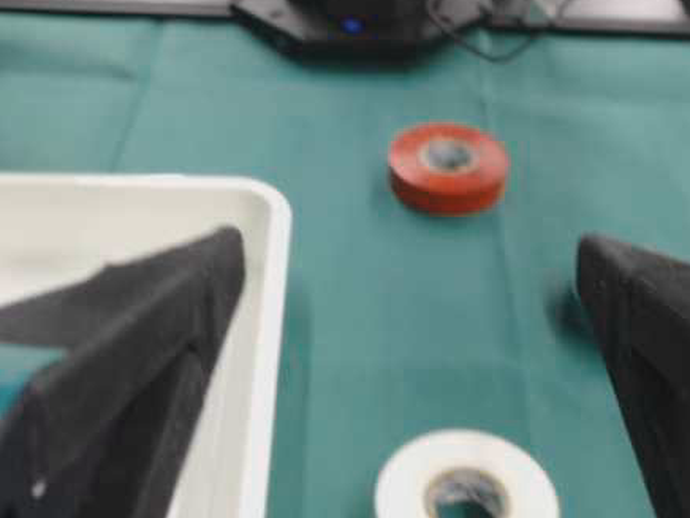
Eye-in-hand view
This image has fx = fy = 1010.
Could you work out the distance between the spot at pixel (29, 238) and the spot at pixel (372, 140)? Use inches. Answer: ~9 in.
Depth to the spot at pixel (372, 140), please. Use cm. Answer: ~67 cm.
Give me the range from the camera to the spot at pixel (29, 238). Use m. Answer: ~0.54 m.
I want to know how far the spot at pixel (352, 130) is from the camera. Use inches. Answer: ~27 in.
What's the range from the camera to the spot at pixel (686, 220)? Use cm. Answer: ~61 cm.
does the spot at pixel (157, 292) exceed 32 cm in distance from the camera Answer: Nope.
